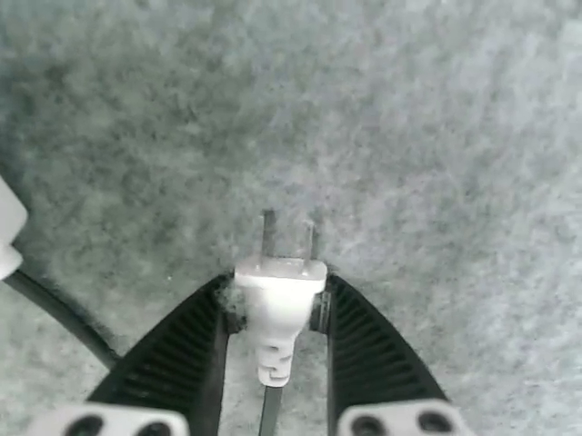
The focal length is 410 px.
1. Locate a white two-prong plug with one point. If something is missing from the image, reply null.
(275, 304)
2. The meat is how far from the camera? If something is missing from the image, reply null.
null
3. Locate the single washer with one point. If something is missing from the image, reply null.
null
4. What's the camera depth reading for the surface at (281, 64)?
4.1 inches from the camera.
